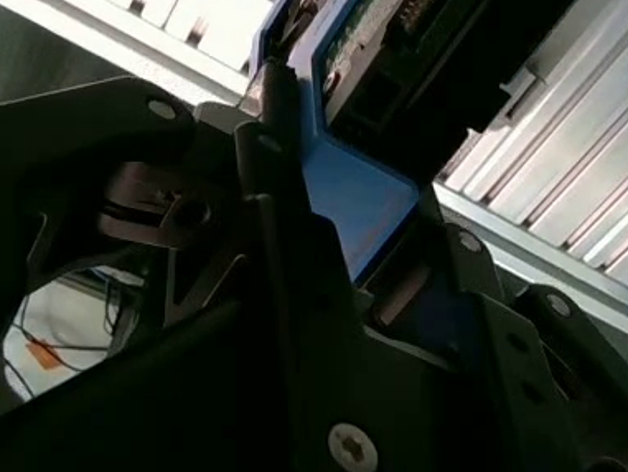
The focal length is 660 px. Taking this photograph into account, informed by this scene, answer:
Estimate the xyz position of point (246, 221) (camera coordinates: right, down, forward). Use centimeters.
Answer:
(-1.0, -0.2, 10.0)

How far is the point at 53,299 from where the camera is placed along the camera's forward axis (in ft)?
4.546

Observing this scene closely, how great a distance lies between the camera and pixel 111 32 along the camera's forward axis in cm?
40.4

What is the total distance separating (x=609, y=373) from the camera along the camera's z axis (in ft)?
0.378

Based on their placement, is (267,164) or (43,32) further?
(43,32)

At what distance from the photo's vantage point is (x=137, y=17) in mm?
395

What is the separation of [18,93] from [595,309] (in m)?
1.140

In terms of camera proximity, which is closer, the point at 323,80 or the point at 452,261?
the point at 452,261

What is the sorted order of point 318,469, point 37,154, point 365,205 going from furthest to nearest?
point 365,205
point 37,154
point 318,469

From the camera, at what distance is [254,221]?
9.8cm

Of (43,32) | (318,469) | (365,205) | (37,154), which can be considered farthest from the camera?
(43,32)

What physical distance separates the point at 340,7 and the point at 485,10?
0.048 meters

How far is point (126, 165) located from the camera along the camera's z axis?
0.103 meters

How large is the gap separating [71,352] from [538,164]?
4.186ft

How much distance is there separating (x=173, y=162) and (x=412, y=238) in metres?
0.054

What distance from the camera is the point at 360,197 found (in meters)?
0.135

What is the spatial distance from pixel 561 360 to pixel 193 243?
68 millimetres

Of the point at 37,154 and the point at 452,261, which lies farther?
the point at 452,261

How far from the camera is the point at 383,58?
0.405ft

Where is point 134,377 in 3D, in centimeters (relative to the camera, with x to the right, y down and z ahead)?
(-2.0, 1.5, 7.2)

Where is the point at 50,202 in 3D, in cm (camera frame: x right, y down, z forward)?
(-3.8, -0.5, 9.3)

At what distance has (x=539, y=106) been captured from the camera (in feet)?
1.437
